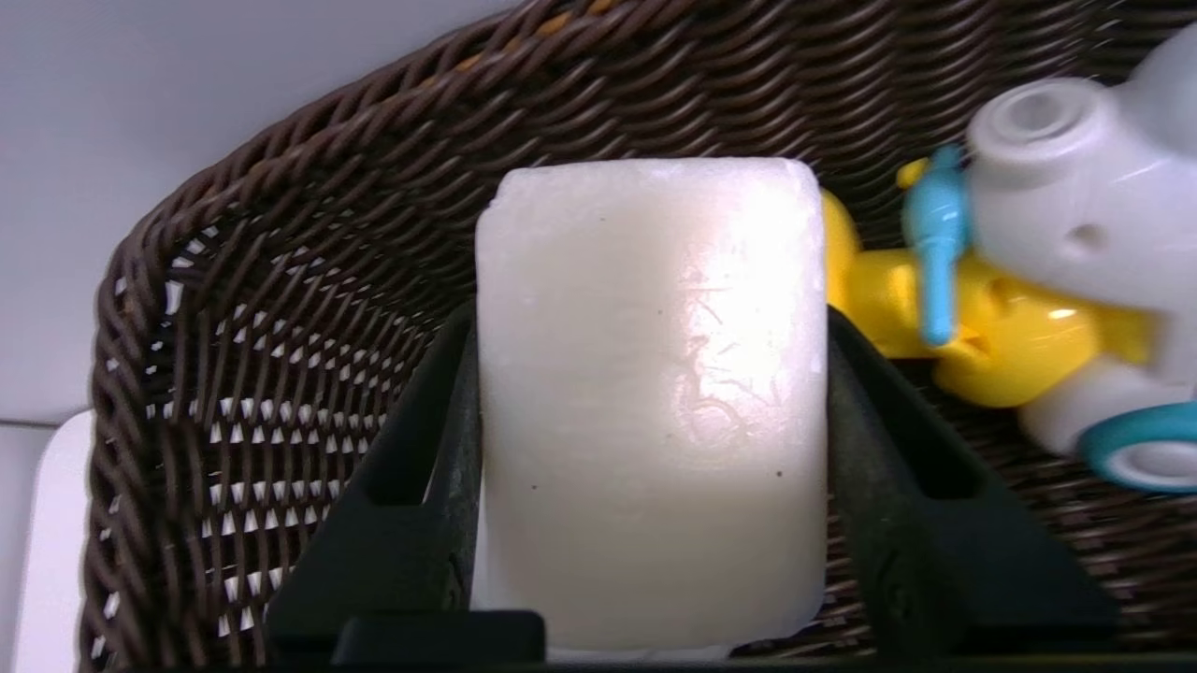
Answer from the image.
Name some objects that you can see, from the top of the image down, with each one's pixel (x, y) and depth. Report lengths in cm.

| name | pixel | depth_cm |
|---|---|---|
| yellow and white toy | [1052, 277] | 11.2 |
| brown wicker basket | [259, 326] | 17.1 |

